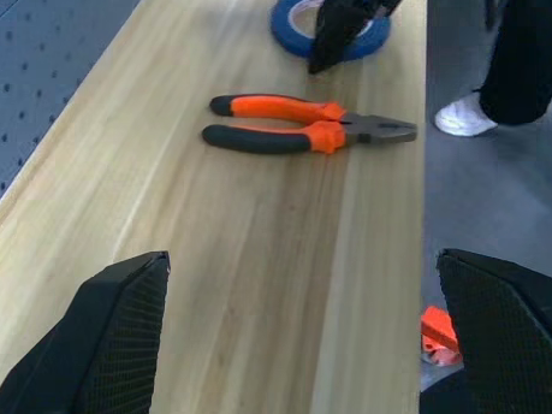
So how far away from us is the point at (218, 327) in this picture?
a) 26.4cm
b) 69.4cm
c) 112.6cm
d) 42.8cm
a)
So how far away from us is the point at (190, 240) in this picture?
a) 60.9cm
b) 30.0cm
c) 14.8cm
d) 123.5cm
b)
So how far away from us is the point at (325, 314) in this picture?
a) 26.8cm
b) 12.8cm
a)
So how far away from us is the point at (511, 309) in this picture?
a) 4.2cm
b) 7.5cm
b)
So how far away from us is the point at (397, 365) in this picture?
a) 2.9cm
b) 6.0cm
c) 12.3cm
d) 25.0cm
d)
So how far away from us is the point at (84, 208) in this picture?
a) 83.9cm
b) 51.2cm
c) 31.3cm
c)
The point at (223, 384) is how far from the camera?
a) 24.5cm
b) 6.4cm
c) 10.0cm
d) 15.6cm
a)
